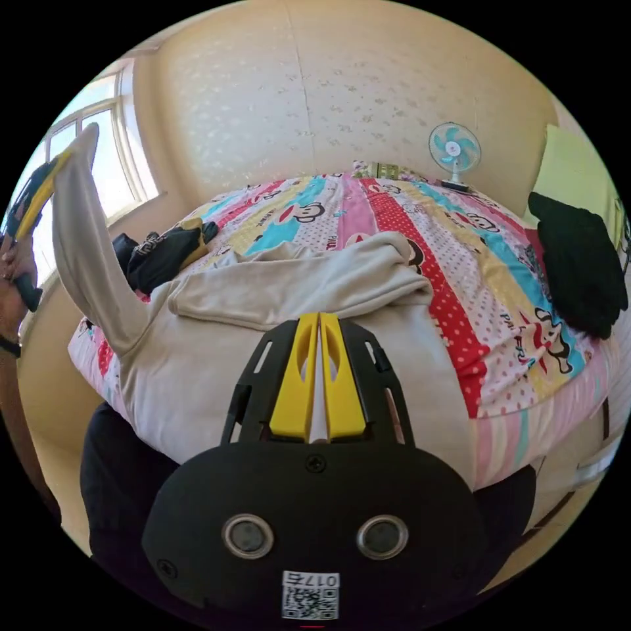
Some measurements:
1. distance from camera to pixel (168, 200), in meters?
About 1.099 m
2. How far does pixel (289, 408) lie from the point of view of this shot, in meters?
About 0.065 m
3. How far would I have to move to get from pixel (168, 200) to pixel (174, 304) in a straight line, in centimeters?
About 171.3 cm
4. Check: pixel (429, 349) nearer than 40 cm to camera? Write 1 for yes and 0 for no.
1
